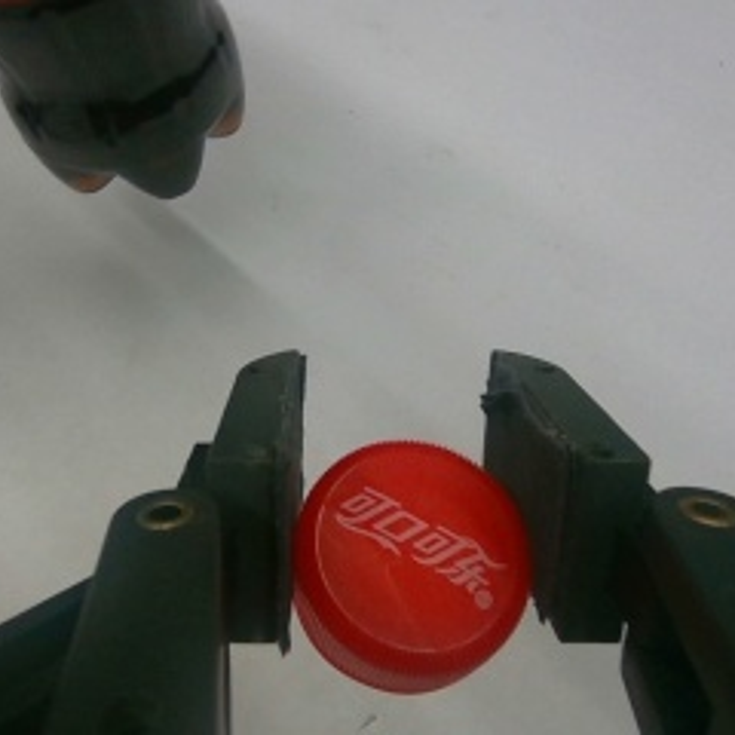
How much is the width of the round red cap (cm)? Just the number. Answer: 2.5
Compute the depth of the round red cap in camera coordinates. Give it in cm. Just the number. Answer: 6.9
